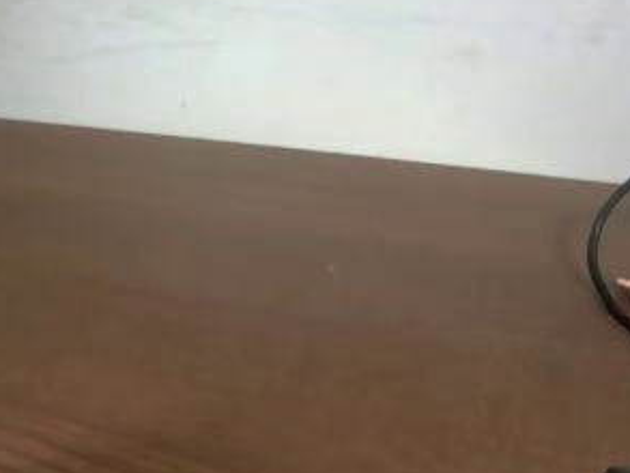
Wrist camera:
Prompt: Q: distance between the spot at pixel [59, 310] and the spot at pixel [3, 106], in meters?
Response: 0.404 meters

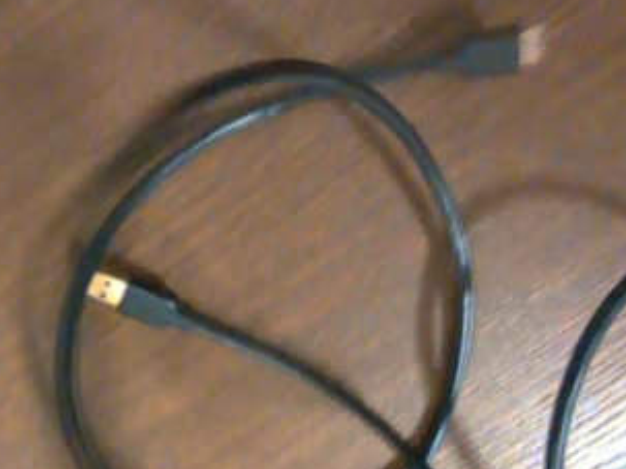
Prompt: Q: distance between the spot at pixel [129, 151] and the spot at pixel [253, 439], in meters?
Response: 0.115 meters

